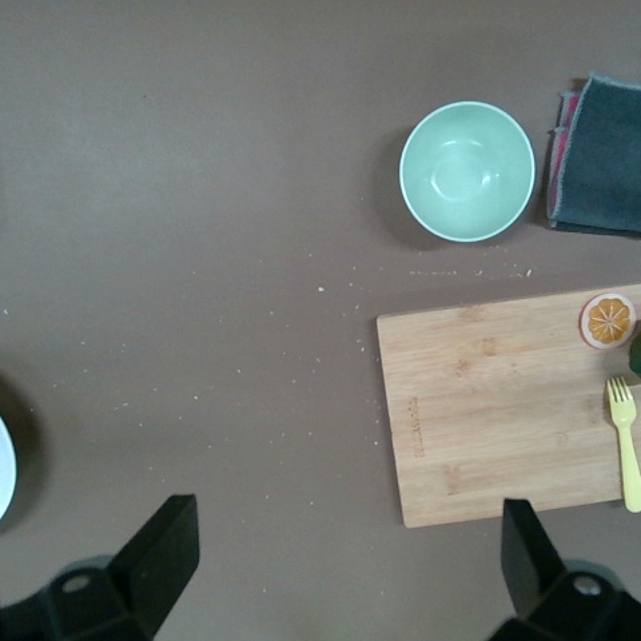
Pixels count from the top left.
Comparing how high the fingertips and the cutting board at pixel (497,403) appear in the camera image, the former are lower.
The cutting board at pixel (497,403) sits 394 millimetres from the gripper's fingertips.
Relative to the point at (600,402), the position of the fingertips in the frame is lower.
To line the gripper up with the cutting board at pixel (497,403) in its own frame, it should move 127 millimetres right and 68 millimetres down.
